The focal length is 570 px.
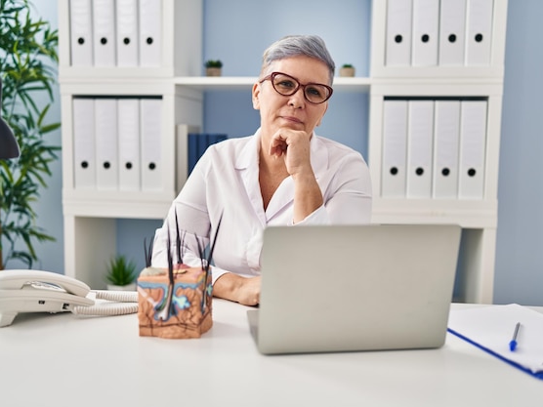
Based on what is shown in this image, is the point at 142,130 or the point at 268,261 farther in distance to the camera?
the point at 142,130

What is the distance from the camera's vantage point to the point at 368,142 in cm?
232

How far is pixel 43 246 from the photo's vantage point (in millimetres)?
2705

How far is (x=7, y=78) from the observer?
2430 millimetres

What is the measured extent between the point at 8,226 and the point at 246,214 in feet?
4.63

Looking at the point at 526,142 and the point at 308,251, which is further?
the point at 526,142

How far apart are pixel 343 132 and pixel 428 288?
163 cm

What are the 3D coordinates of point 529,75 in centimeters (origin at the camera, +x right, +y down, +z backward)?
(107, -53, -235)

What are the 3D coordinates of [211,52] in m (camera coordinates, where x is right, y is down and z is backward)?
(-0.26, -0.66, -2.50)

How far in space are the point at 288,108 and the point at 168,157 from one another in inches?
31.4

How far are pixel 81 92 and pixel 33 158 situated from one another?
0.48 meters

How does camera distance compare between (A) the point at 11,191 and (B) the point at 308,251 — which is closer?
(B) the point at 308,251

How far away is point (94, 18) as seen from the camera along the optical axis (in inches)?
85.5

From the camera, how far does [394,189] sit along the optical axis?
2.11 m

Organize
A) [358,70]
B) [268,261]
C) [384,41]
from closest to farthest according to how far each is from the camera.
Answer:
[268,261], [384,41], [358,70]

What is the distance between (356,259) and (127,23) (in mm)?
1635

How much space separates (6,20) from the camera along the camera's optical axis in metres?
2.39

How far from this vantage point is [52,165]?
2.65 m

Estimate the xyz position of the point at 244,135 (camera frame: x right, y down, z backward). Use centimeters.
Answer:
(-12, -30, -254)

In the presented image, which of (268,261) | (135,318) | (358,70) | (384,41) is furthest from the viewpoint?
(358,70)

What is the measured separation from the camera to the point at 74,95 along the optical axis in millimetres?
2245

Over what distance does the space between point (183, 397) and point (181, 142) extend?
156 cm

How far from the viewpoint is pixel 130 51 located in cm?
216
